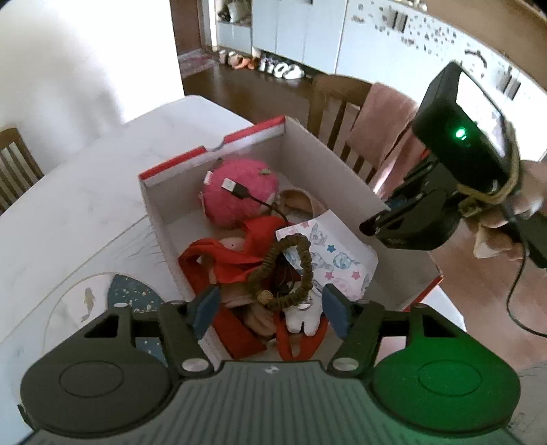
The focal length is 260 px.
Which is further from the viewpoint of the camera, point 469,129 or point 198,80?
point 198,80

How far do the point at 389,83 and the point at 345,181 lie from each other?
1692 millimetres

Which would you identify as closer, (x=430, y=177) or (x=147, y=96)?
(x=430, y=177)

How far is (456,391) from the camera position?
40 millimetres

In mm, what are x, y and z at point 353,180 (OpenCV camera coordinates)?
(91, -53, 271)

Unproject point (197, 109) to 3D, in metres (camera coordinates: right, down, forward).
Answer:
(-0.165, -0.262, 0.507)

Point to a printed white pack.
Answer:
(338, 260)

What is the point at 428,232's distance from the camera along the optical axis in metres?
0.14

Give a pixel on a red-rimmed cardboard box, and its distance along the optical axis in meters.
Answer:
[212, 152], 0.300 meters

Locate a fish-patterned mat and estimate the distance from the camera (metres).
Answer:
(89, 301), 0.283 metres

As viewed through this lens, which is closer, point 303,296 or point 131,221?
point 303,296

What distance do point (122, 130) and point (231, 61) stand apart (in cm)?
221.7

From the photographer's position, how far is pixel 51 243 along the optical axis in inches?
12.78

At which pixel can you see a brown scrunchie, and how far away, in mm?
[304,270], 231 mm

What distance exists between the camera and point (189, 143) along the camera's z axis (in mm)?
446

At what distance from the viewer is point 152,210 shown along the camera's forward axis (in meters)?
0.26

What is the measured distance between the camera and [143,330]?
0.284ft

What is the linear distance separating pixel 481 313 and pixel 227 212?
1.47 meters

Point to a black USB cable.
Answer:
(236,188)

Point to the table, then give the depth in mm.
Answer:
(85, 205), 367 mm

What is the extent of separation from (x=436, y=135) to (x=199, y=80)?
2.47 meters

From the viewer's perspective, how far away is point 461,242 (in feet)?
3.96

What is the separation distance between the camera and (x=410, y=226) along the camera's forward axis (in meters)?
0.17
